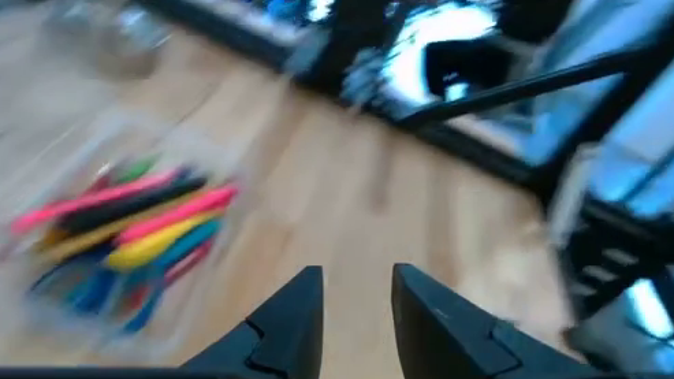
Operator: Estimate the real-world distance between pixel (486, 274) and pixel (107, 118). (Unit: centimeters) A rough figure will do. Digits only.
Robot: 43
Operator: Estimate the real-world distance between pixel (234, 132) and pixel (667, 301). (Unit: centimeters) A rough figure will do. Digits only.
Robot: 280
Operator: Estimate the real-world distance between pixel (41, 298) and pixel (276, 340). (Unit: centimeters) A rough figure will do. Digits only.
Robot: 26
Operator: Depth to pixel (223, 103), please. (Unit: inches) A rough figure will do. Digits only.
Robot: 21
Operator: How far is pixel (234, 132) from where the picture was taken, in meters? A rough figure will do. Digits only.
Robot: 0.50
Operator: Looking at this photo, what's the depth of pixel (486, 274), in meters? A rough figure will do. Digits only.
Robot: 0.49
